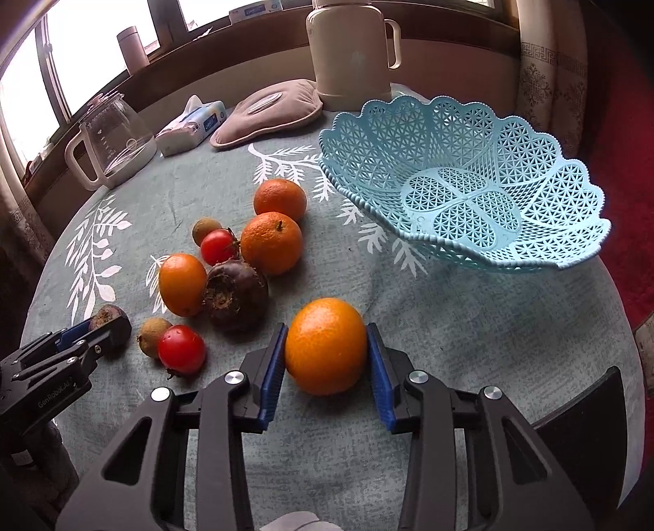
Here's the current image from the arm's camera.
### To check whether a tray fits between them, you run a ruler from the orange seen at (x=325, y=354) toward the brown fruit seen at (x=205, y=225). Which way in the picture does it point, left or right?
Left.

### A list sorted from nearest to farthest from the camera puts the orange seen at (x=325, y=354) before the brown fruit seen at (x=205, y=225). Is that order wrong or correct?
Correct.

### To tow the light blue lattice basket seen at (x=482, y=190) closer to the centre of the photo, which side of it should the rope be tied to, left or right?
Left.

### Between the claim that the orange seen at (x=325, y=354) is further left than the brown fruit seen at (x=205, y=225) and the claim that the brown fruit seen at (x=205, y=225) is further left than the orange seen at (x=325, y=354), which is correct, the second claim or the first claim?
The second claim.

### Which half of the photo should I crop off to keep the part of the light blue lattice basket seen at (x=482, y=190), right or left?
Left.

